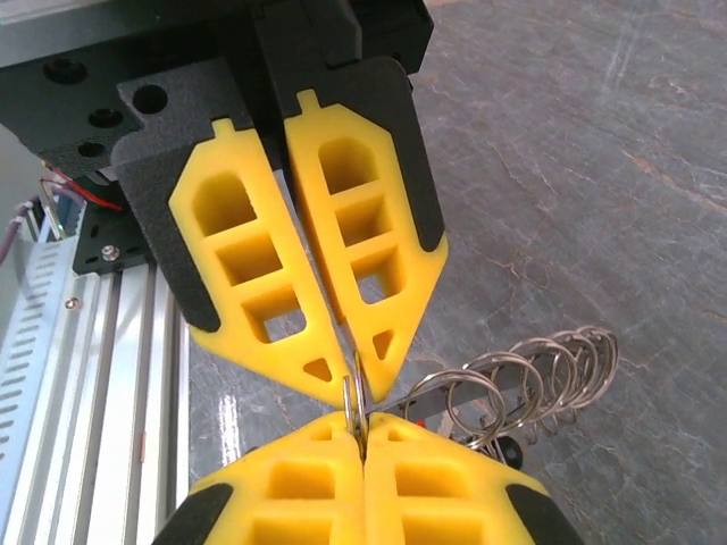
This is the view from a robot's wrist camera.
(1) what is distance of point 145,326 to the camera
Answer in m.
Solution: 0.336
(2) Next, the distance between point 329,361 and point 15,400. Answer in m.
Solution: 0.329
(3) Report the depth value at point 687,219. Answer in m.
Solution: 0.334
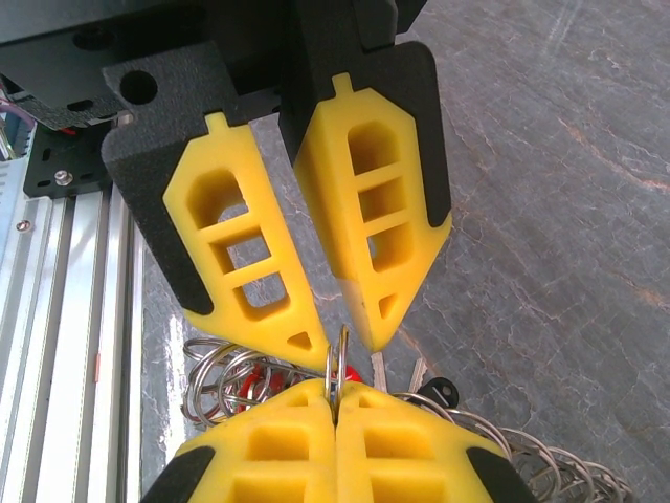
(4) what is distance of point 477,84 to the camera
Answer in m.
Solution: 0.415
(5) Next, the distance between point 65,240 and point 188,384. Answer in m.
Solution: 0.170
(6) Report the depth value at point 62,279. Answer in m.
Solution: 0.307
